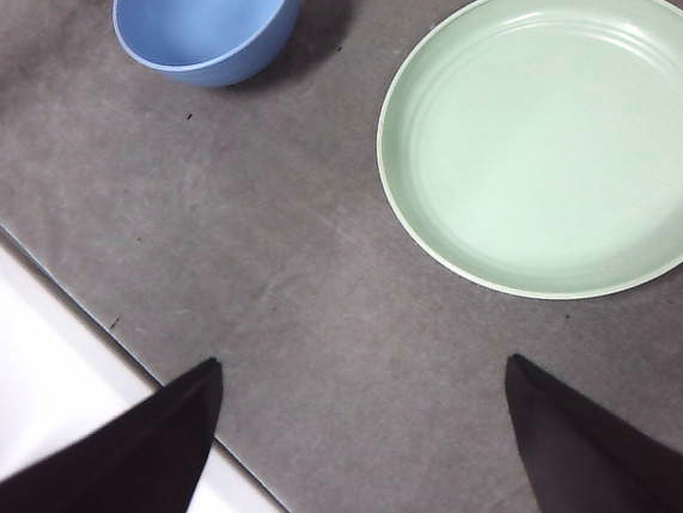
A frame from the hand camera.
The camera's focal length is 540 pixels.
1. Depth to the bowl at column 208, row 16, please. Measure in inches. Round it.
17 inches
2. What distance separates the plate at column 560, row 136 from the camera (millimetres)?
322 millimetres
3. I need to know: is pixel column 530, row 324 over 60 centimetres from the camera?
Nope
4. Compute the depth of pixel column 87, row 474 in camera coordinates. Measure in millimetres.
79 millimetres
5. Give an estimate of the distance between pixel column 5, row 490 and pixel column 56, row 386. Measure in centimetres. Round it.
33 centimetres
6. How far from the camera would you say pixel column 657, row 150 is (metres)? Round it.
0.30 metres
